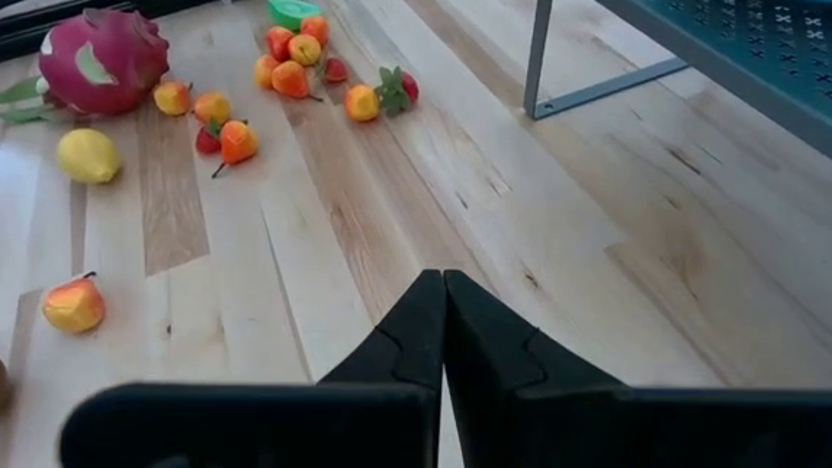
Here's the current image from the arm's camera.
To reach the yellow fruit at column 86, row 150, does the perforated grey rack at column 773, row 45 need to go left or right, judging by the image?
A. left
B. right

A

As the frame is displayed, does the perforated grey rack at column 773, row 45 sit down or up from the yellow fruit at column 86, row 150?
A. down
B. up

B

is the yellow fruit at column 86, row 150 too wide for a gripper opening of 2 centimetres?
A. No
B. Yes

B

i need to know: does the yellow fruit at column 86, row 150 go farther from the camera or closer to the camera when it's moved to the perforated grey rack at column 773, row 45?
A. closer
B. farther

A

